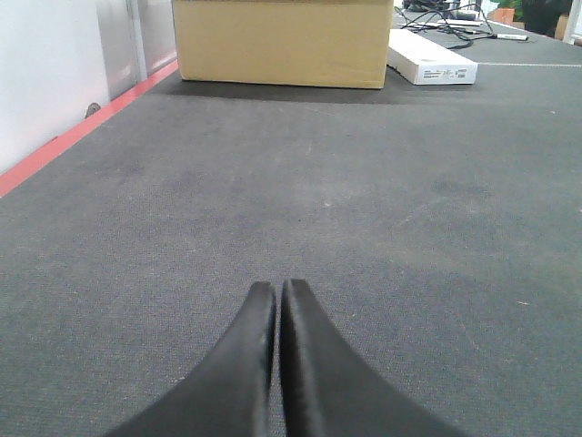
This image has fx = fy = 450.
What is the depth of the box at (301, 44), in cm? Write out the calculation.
True size ~ 45.1 cm
Edge pixels: (176, 44), (387, 44)
Size in the image = 387 - 176 = 211 px
Distance = focal length * true size / size in the image = 450 * 45.1 / 211 = 96.2 cm
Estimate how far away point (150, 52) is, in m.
1.139
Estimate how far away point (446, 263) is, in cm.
41.0
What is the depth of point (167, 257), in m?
0.415
